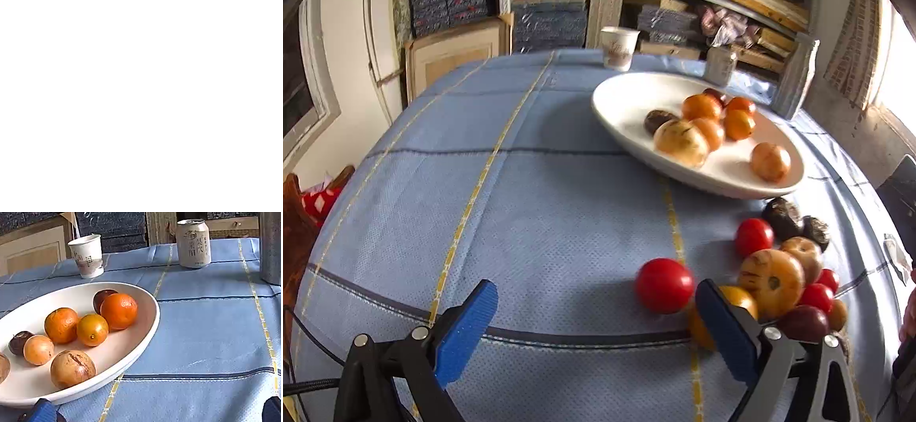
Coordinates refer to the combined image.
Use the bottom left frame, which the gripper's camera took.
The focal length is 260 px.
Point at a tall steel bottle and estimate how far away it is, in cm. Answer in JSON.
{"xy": [279, 220], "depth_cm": 33.9}
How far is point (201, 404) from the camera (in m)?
0.217
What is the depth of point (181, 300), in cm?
39.1
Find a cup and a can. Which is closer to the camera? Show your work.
Cup: at (87, 256), depth ≈ 51.3 cm
Can: at (193, 244), depth ≈ 46.4 cm
Depths: 46.4 < 51.3
Closer: can
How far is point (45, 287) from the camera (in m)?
0.543
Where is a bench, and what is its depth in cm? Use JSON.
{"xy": [222, 377], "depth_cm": 24.1}
